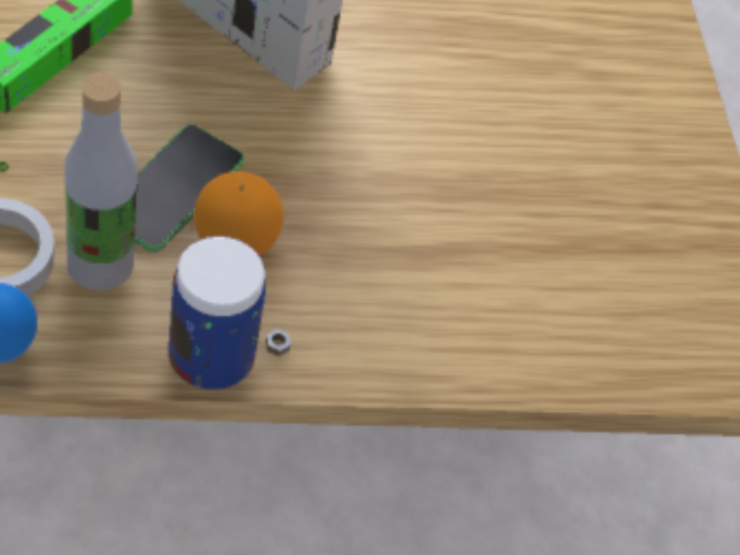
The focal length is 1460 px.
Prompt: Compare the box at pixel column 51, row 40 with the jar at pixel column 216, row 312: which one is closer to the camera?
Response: the jar

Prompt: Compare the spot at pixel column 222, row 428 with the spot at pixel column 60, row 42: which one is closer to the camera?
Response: the spot at pixel column 60, row 42

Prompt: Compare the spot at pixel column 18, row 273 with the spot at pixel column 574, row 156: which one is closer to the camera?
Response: the spot at pixel column 18, row 273

